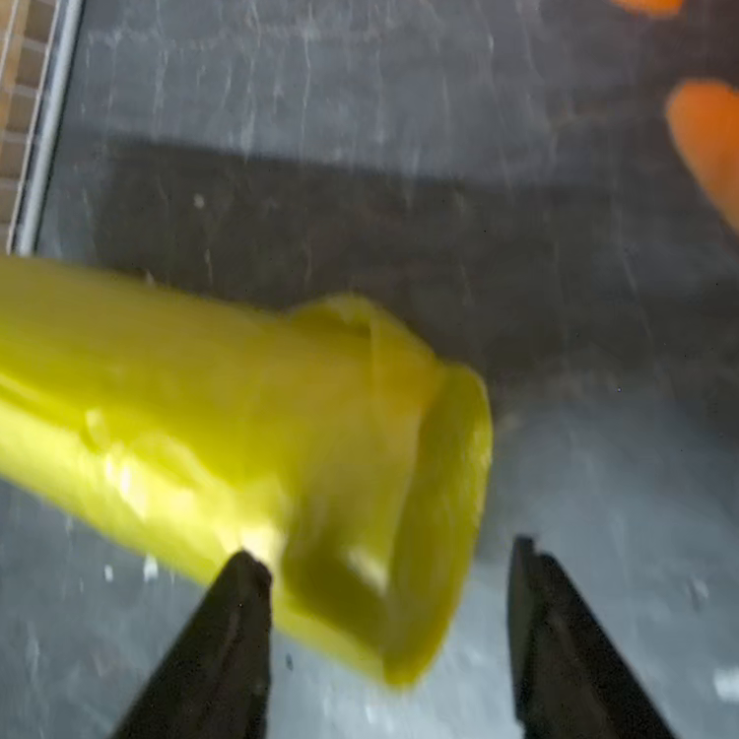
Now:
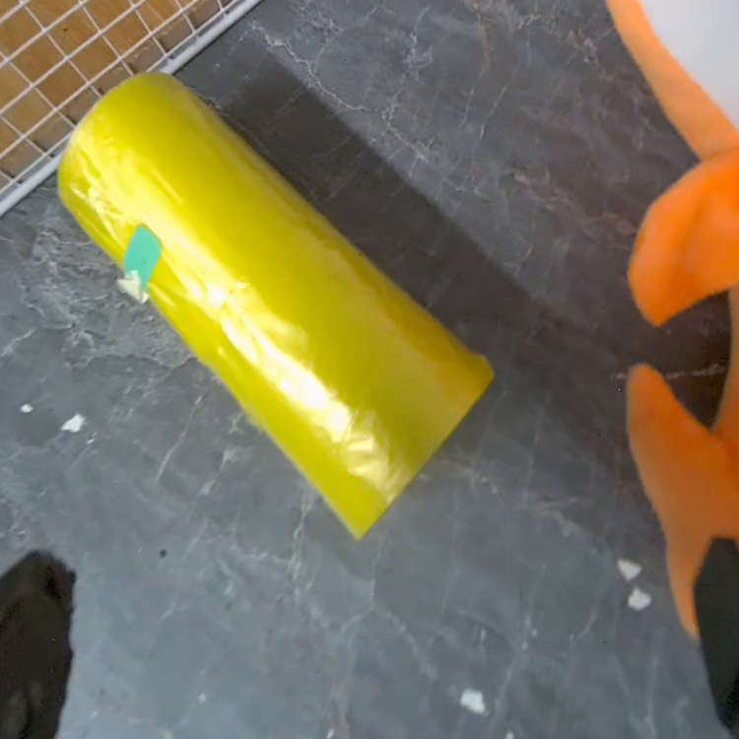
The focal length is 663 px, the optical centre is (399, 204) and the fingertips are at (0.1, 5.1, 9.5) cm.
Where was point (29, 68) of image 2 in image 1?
out of view
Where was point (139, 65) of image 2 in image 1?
[13, 171]
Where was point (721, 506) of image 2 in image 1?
out of view
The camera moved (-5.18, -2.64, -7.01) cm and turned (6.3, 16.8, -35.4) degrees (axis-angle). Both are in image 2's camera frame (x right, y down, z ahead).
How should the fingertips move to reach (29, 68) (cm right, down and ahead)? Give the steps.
Match in image 1: out of view, so can't triangulate
Depth by eye: about 22.9 cm
Right of the camera: about -12.8 cm
Down from the camera: about -4.4 cm
Offset = (right, down, depth) - fingertips = (-12.8, -4.4, 22.9) - (0.1, 5.1, 9.5) = (-12.9, -9.5, 13.4) cm
Is that point where the fingertips would close? no
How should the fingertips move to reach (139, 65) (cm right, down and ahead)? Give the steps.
Match in image 1: (13, 171)
Lens distortion: small
Without the rotation = (13, 171) rotated by (-6.3, -16.8, 35.4) degrees = (-186, -91)
Parallax in x = -186 - 139 = -325 px
Pixels from centre = -186 - 399 = -585 px
Depth = (focal length * move right - pixels from centre * move ahead) / parallax = (663 * (-5.18) - (-585) * (-7.01)) / (-325) = (-3434.34 - 4100.85) / (-325) = -7535.19 / (-325) = 23.2 cm
Right of the camera: about -9.1 cm
Down from the camera: about -4.5 cm
Offset = (right, down, depth) - fingertips = (-9.1, -4.5, 23.2) - (0.1, 5.1, 9.5) = (-9.2, -9.6, 13.7) cm
Is that point where the fingertips would close? no
